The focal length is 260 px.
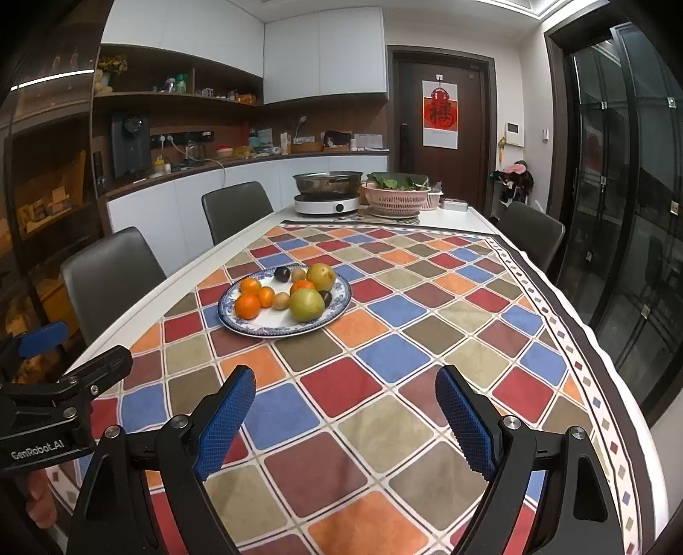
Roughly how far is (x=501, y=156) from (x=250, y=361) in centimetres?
247.8

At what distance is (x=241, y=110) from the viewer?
168.4 centimetres

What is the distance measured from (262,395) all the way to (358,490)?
0.143 metres

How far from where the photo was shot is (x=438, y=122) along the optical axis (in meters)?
1.920

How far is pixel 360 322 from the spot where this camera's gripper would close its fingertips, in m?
0.240

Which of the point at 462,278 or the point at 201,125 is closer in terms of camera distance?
the point at 462,278

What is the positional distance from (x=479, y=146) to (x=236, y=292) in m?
2.491

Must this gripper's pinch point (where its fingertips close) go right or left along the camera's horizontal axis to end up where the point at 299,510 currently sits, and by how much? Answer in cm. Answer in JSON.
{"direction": "left", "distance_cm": 3.7}

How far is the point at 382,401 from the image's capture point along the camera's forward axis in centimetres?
25.1

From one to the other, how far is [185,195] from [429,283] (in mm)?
1189

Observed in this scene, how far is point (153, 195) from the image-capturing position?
0.852 metres

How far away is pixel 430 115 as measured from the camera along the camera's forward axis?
1.900 metres

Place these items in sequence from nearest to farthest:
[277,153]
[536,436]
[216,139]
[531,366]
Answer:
[536,436], [531,366], [216,139], [277,153]

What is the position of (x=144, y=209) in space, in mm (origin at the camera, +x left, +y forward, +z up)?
(837, 815, 353)

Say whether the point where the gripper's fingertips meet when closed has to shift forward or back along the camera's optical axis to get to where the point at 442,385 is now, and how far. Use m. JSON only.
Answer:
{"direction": "back", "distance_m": 0.023}

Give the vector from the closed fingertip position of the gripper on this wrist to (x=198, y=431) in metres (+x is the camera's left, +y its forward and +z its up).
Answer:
(0.048, -0.063, -0.007)

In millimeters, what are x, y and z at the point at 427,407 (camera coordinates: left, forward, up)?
(-82, 239, -114)

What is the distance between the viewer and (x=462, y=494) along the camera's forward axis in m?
0.154

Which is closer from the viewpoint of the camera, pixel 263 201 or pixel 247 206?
pixel 247 206

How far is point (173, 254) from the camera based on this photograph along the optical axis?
1.026 meters

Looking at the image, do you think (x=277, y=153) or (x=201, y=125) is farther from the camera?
(x=277, y=153)

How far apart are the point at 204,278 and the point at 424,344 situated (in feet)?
1.508

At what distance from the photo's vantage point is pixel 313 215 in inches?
36.39

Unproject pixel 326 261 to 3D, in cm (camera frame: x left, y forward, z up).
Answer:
(4.1, 55.7, 7.0)

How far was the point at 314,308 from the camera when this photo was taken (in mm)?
346

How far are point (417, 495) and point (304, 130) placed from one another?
8.162ft

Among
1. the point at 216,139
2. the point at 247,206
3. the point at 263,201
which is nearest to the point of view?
the point at 247,206
